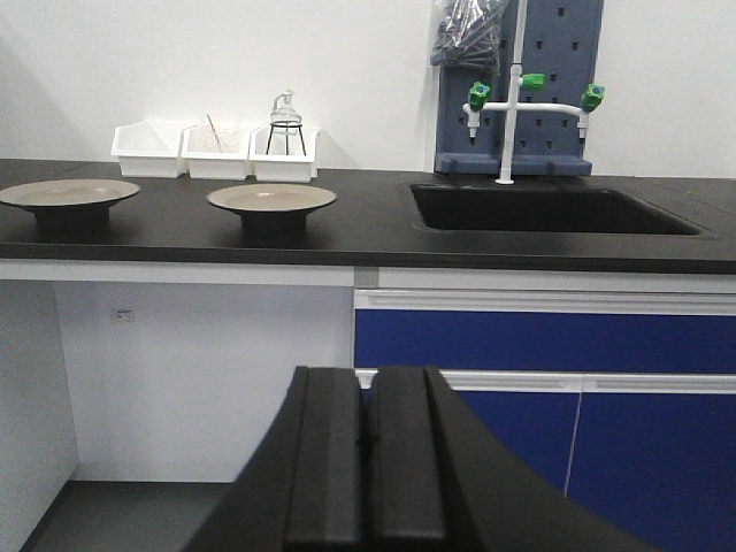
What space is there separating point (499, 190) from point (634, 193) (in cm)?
31.8

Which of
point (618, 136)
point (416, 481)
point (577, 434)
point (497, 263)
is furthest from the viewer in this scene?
point (618, 136)

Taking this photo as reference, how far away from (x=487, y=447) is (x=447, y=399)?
15 mm

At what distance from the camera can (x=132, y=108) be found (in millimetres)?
1540

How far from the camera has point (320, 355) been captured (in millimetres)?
1358

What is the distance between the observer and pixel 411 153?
1.58 meters

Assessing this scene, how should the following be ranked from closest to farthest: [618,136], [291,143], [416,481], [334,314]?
[416,481]
[334,314]
[291,143]
[618,136]

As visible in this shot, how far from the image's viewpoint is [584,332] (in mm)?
949

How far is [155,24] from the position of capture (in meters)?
1.47

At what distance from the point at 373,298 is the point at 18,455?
83.5cm

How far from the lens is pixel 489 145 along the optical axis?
5.076 feet

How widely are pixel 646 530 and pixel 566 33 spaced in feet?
3.76

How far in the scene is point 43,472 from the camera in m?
1.28

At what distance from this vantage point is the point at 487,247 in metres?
0.92

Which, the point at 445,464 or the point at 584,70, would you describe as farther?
the point at 584,70

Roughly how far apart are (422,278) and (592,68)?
0.93 metres

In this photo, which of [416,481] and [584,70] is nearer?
[416,481]

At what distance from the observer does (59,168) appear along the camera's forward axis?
1451 mm

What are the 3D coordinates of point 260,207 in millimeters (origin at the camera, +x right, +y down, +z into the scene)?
(-192, -90, 1024)

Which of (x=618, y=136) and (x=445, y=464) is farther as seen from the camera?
(x=618, y=136)

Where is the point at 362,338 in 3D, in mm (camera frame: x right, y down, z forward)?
(-8, 135, 946)

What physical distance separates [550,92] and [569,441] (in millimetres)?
915

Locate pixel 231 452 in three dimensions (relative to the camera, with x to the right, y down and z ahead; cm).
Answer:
(-33.9, 48.7, 143.4)
